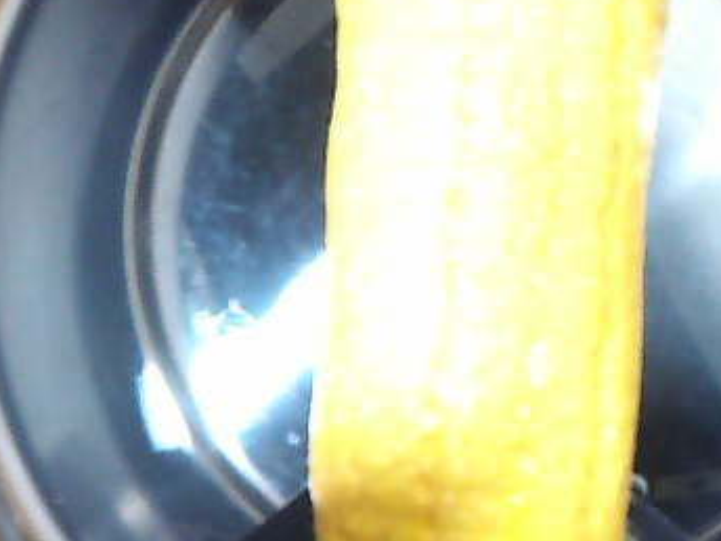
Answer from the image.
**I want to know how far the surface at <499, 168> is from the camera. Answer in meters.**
0.098m

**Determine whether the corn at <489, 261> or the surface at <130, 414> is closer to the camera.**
the corn at <489, 261>

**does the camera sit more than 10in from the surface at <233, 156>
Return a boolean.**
false

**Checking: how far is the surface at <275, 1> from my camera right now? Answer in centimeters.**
18.1cm

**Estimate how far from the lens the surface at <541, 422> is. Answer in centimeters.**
9.8cm

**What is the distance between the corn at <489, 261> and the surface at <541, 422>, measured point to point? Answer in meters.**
0.018m

